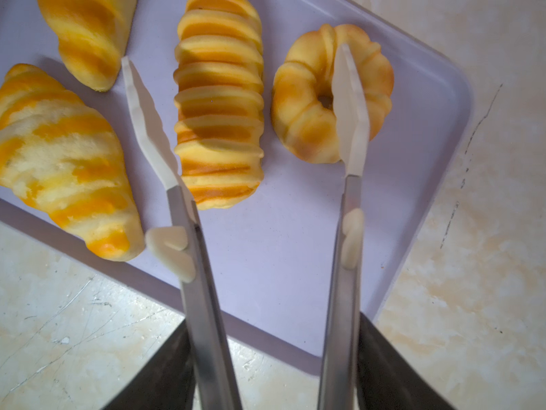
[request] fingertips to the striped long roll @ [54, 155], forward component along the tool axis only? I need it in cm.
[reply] 8.8 cm
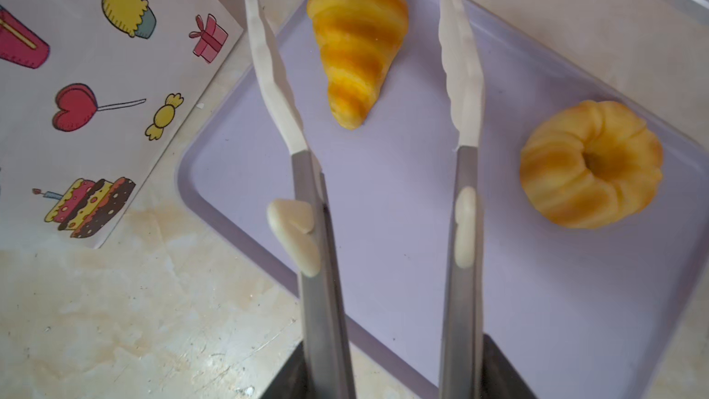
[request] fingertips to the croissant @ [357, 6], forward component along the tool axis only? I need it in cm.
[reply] 21.2 cm
